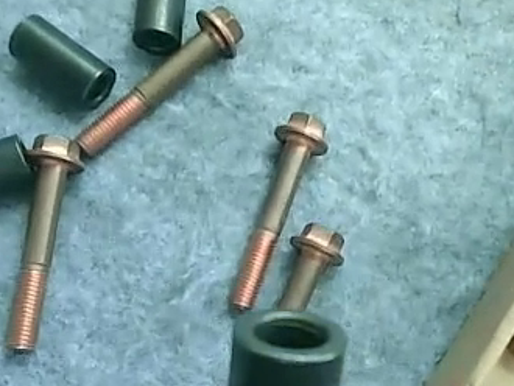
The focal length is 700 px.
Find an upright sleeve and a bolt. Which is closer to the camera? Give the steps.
Upright sleeve: at (284, 364), depth ≈ 10.3 cm
Bolt: at (276, 210), depth ≈ 25.1 cm
Depths: 10.3 < 25.1
Answer: upright sleeve
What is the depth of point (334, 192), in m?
0.266
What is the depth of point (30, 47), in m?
0.248
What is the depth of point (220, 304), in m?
0.250
